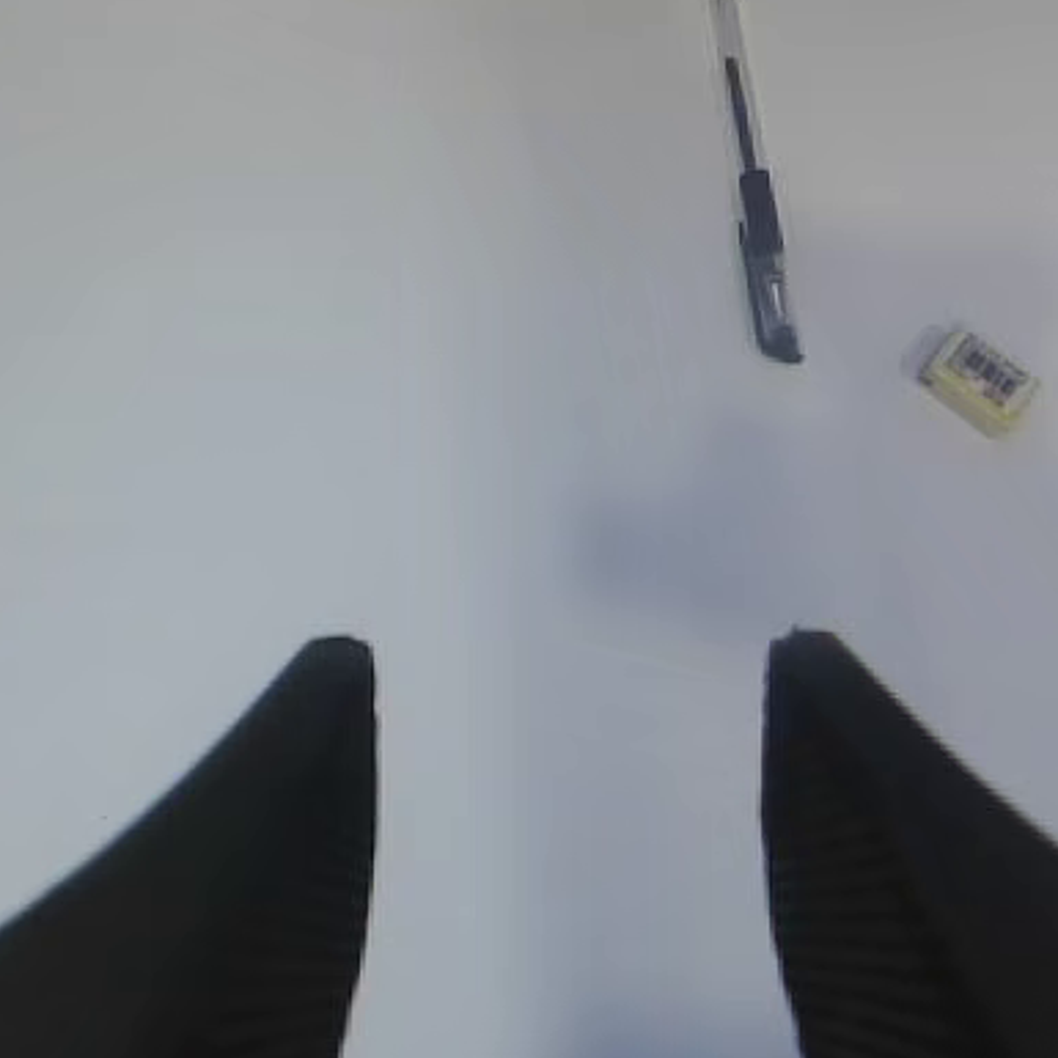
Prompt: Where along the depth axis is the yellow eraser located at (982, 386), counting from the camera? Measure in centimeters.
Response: 42.6 cm

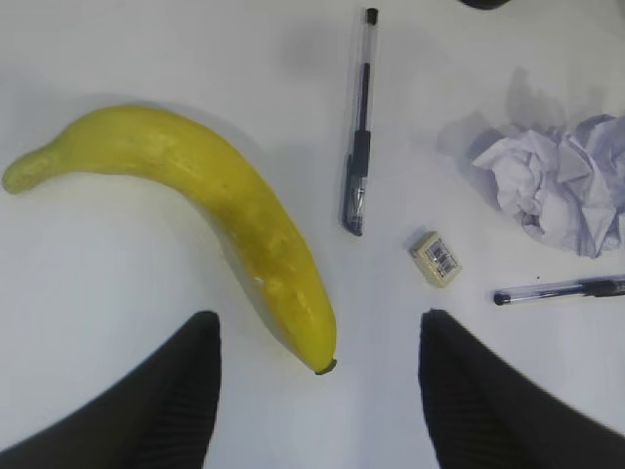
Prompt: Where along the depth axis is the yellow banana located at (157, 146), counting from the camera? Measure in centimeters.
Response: 23.2 cm

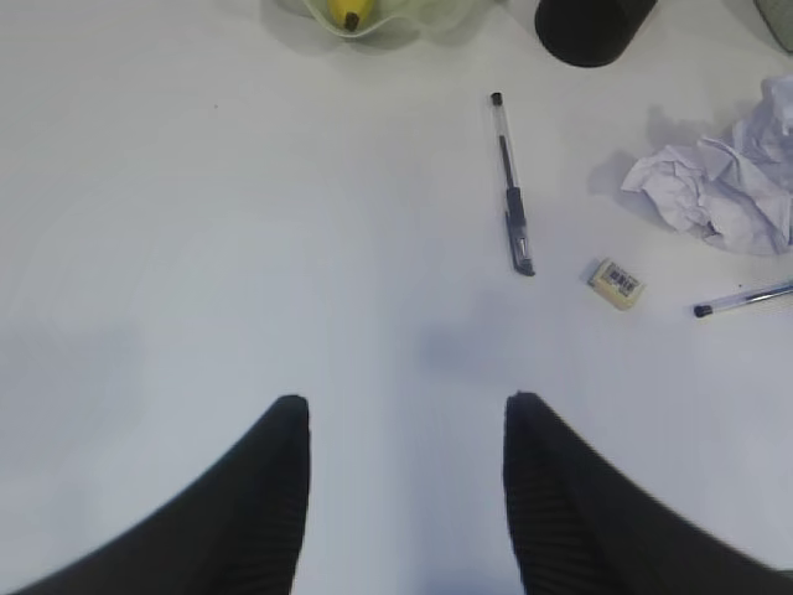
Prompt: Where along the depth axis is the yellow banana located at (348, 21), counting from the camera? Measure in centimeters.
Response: 42.3 cm

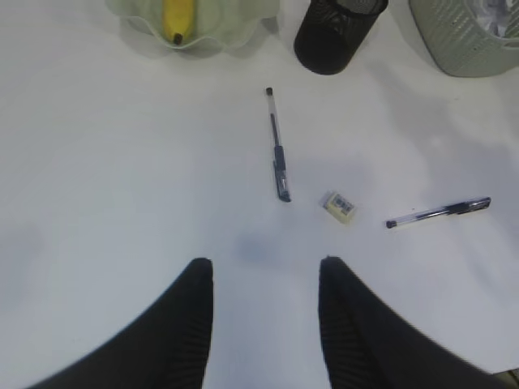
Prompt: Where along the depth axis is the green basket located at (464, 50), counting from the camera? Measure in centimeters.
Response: 53.3 cm

